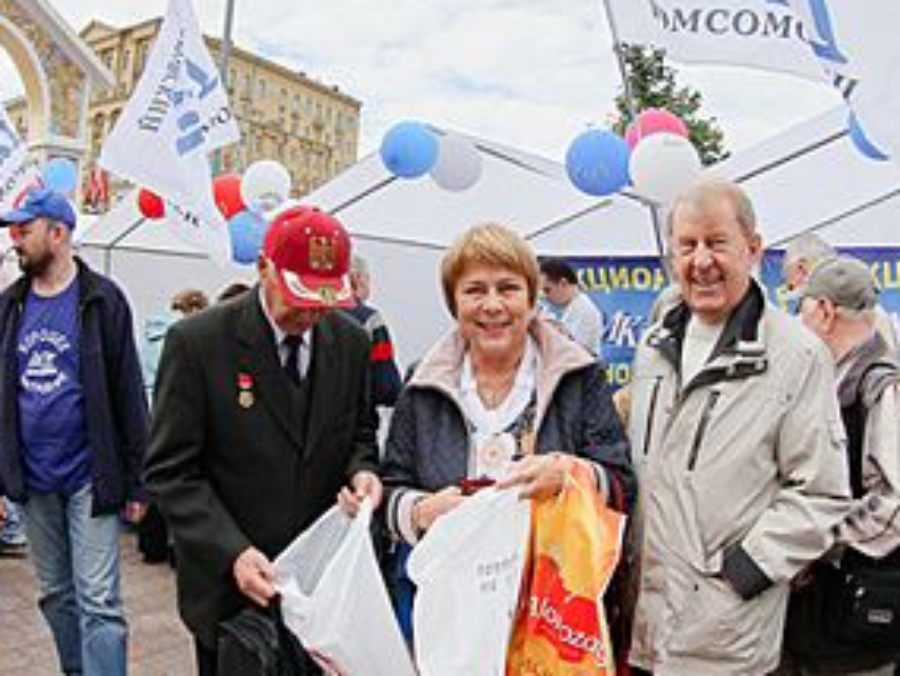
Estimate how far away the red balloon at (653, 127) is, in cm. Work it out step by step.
Edge pixels: (624, 137), (686, 127)
Actual size: about 37.5 cm
Apparent size = sqrt((686 - 624)^2 + (137 - 127)^2) = 63 px
Focal length: about 840 px
Depth = focal length * actual size / apparent size = 840 * 37.5 / 63 = 500.0 cm
